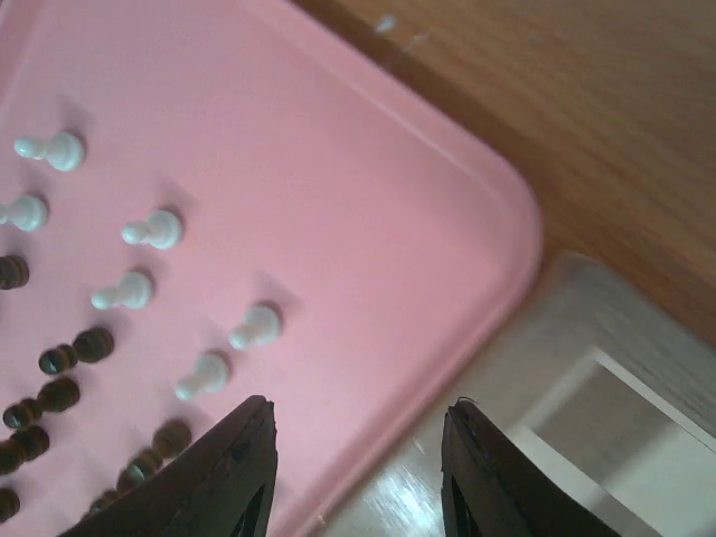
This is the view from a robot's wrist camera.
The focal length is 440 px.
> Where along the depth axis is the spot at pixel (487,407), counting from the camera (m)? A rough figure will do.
0.14
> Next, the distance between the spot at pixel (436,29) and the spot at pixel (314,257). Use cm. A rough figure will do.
9
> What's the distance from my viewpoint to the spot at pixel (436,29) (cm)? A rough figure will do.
15
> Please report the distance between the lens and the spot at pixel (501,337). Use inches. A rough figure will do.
6
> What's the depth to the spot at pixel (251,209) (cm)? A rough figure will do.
17
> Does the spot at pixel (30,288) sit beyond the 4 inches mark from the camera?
yes
